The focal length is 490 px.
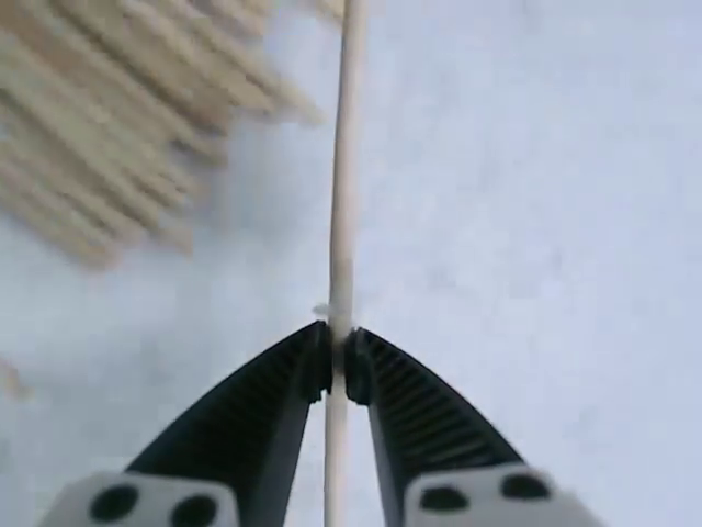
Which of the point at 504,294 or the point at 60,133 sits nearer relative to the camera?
the point at 60,133

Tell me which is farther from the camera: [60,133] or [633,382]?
[633,382]

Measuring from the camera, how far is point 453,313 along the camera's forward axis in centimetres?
18.9

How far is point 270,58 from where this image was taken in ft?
0.496

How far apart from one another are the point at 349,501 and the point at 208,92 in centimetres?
15.4

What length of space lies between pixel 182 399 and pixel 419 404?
0.331 ft

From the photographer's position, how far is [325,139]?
16.3cm

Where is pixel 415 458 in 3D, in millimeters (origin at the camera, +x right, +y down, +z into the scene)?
(9, 33, 85)

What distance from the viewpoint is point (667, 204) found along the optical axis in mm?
204

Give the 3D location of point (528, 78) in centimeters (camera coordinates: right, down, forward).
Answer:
(5.9, -6.6, 17.7)

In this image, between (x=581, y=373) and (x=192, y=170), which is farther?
(x=581, y=373)

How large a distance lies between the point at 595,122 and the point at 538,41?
0.038 meters

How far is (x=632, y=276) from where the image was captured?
207mm

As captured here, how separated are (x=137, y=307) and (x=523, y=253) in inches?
5.49

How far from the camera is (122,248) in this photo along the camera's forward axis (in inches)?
6.05

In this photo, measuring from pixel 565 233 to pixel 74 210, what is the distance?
0.564 ft

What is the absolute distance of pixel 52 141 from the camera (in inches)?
5.46

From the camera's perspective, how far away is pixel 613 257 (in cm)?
20.3

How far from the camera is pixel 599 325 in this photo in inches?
8.16

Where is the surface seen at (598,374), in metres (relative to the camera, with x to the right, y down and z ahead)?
(0.101, 0.047, 0.212)

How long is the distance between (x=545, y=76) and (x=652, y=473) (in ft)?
0.605
